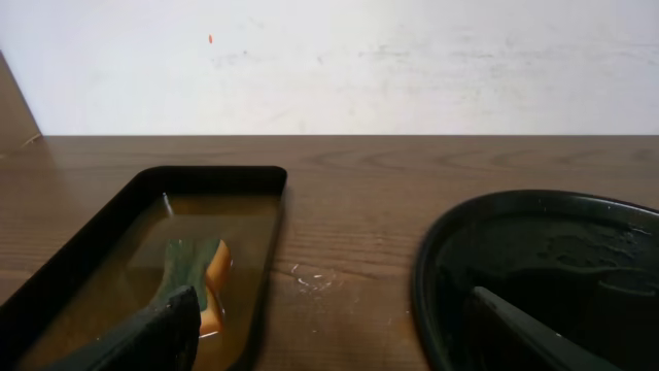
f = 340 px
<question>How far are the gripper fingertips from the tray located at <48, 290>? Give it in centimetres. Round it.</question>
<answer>About 30 centimetres.</answer>
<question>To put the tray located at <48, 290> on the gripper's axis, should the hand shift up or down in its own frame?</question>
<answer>Down.</answer>
